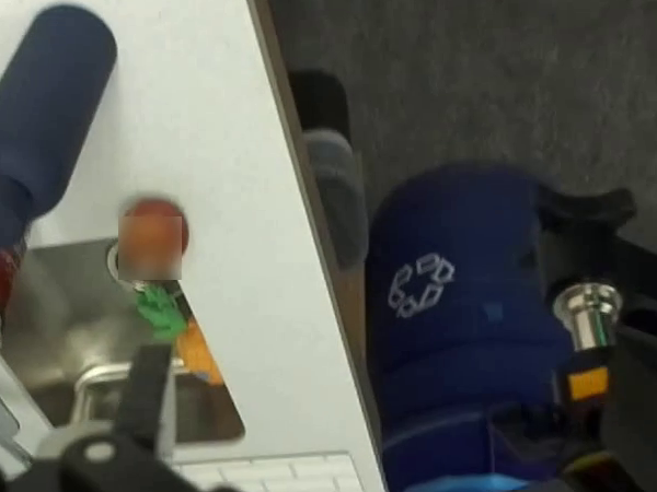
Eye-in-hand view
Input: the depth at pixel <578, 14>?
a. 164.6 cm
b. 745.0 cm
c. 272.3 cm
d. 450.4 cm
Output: a
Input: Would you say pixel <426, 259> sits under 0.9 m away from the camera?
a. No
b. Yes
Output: a
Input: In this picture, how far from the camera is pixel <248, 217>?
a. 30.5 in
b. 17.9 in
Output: a
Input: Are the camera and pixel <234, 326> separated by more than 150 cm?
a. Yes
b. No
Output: b
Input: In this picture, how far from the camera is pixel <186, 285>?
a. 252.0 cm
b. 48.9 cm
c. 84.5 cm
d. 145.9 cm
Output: c
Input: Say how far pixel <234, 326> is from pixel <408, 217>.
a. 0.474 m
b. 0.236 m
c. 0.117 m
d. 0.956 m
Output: d
